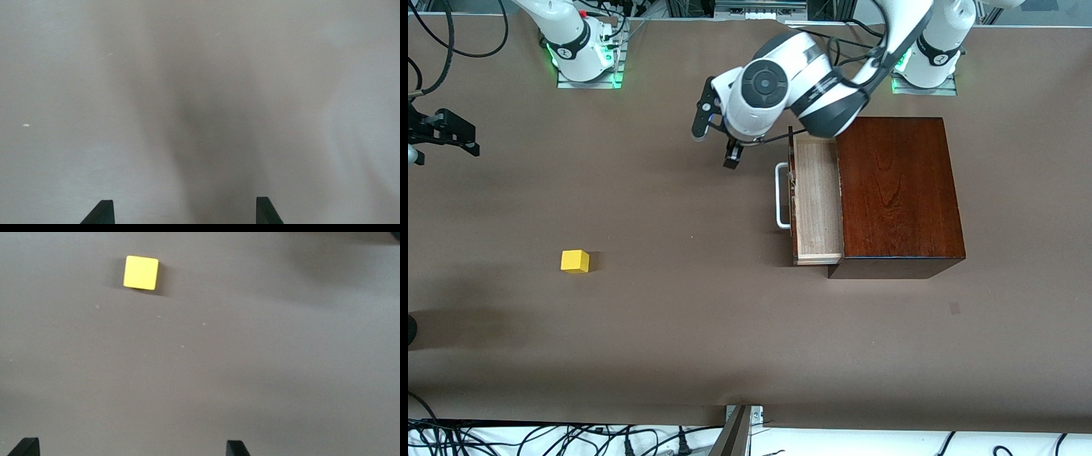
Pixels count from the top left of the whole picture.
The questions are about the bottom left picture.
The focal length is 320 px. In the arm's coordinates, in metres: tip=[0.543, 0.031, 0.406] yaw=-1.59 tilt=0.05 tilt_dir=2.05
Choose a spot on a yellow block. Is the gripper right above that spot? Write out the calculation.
Yellow block: pixel (141, 273)
Where the gripper would land: (159, 334)
Gap right in the picture ~ -0.026 m
Gap up in the picture ~ 0.107 m
Picture right, in the arm's axes = (cos(yaw), sin(yaw)) = (cos(-1.59), sin(-1.59)) = (-0.019, -1.000)
Picture up, in the arm's axes = (-sin(yaw), cos(yaw)) = (1.000, -0.019)
Move = gap right * picture right + gap up * picture up = -0.026 * (-0.019, -1.000) + 0.107 * (1.000, -0.019) = (0.107, 0.024) m
Target = tip + move = (0.543, 0.031) + (0.107, 0.024) = (0.650, 0.055) m
Length of the move = sqrt(0.107**2 + 0.024**2) = 0.110 m
Lined up (within 0.02 m)? 0.110 >= 0.02, so no
